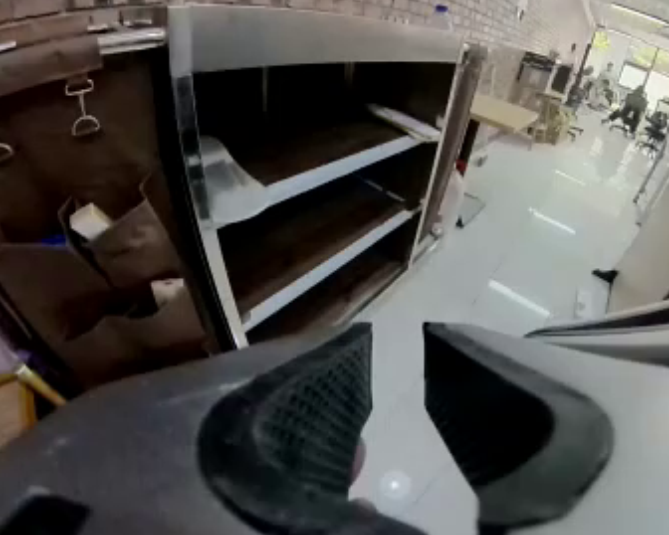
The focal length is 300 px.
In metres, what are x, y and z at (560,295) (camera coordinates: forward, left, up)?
(1.440, -1.250, -0.227)

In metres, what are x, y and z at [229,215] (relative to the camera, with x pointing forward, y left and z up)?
(0.507, 0.179, 0.082)

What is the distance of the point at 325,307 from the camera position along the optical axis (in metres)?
1.132

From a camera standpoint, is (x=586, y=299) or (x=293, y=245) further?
(x=586, y=299)

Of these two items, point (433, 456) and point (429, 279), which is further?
point (429, 279)

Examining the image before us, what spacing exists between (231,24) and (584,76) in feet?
20.276

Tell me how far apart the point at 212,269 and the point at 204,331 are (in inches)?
6.61

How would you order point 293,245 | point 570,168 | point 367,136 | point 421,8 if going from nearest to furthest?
point 367,136, point 293,245, point 421,8, point 570,168

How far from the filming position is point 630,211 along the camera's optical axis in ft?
6.682

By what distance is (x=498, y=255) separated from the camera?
1.661 m

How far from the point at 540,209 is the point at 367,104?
189.2cm

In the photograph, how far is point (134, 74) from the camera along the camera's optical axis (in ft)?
0.933

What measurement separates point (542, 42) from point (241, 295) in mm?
4779

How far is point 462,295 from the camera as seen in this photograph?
1456mm

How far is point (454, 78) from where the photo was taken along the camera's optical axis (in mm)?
713

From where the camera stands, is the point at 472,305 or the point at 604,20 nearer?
the point at 472,305

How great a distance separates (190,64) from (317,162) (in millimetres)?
372

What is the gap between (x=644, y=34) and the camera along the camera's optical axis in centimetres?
240.3

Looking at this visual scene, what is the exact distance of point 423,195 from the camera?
3.400 ft

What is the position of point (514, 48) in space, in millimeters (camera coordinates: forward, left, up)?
(2174, -1832, 2211)

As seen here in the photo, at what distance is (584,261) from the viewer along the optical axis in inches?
63.46

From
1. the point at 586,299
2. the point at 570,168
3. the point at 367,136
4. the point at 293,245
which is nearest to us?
the point at 367,136

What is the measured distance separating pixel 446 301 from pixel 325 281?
24.64 inches
